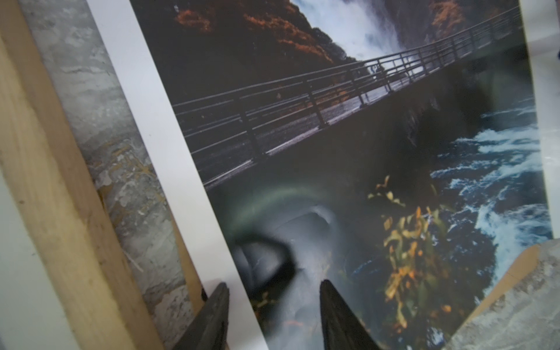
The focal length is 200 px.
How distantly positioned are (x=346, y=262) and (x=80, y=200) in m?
0.14

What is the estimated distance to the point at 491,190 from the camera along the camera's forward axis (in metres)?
0.18

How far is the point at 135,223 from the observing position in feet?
0.32

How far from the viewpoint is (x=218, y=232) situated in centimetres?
10.5

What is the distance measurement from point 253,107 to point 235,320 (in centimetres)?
11.0

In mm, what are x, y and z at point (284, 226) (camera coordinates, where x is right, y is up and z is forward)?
(6, -25, 115)

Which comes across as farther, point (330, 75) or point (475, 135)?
point (475, 135)

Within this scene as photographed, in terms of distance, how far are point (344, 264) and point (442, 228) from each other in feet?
0.31

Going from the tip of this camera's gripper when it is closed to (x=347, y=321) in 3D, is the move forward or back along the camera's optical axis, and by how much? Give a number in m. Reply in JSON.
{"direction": "back", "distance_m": 0.026}

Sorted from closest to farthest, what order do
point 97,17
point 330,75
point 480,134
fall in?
point 97,17 < point 330,75 < point 480,134

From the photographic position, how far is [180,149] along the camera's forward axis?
0.337ft

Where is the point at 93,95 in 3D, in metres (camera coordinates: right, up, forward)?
(-0.087, 0.039, 0.095)

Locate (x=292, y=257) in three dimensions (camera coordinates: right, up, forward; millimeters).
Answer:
(11, -42, 115)

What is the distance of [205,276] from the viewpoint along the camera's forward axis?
10.1 centimetres

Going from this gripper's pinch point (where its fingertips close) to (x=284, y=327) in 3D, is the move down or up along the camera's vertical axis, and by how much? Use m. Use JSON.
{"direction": "down", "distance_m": 0.027}

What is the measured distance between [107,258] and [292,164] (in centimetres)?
9.7

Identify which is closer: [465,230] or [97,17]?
[97,17]

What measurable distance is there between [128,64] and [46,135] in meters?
0.05

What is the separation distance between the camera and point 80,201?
0.258 ft

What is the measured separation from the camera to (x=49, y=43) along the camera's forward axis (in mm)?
91

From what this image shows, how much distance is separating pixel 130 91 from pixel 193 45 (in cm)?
4.1

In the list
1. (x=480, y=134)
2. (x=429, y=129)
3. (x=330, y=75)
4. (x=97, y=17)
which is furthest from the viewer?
(x=480, y=134)

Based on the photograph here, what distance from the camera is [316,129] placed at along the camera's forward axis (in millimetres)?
126

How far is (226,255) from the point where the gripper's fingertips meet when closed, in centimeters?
3.0

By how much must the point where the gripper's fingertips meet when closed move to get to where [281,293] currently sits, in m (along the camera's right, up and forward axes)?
(0.005, -0.009, 0.017)

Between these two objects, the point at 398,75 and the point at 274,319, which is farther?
the point at 398,75

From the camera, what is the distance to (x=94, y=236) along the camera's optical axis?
79 mm
